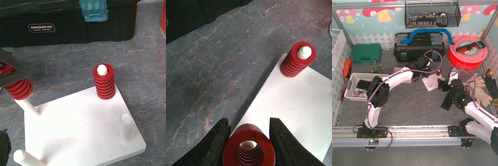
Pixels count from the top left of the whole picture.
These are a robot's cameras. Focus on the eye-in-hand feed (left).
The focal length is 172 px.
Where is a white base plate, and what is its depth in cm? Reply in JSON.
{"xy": [77, 137], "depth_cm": 23.9}
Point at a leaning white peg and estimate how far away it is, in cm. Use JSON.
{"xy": [30, 106], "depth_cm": 24.8}
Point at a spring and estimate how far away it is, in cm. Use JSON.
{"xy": [17, 86], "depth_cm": 20.1}
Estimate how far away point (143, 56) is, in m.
0.33
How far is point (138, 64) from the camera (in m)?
0.32
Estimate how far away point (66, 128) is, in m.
0.25
